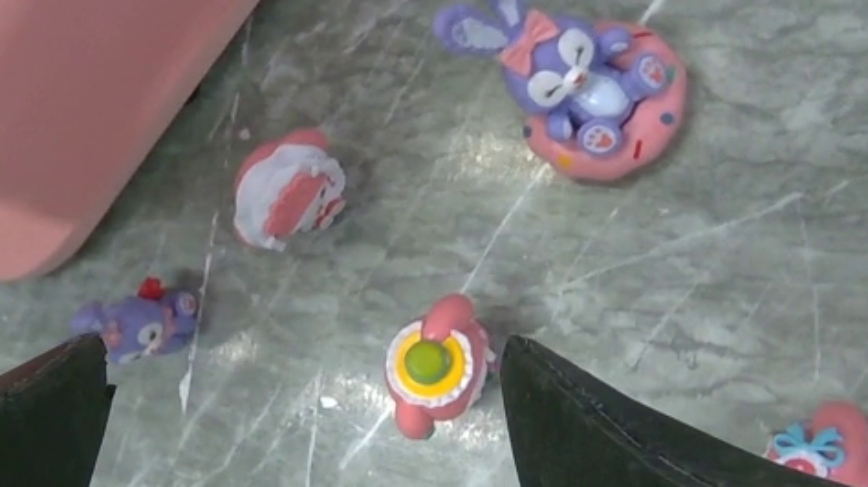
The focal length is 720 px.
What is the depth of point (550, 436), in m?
0.116
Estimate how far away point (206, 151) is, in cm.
38.4
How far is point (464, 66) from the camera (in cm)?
32.0
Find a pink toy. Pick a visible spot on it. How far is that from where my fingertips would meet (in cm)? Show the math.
Where the fingertips would meet: pixel (303, 354), depth ≈ 14.9 cm
Pink toy: pixel (438, 361), depth ≈ 26.6 cm
Forward = object depth - fingertip depth = 26.6 - 14.9 = 11.7 cm
Right of the fingertips ≈ 4.6 cm
Down from the fingertips ≈ 1.7 cm
Distance = √(forward² + right² + down²) = √(11.7² + 4.6² + 1.7²) = 12.7 cm
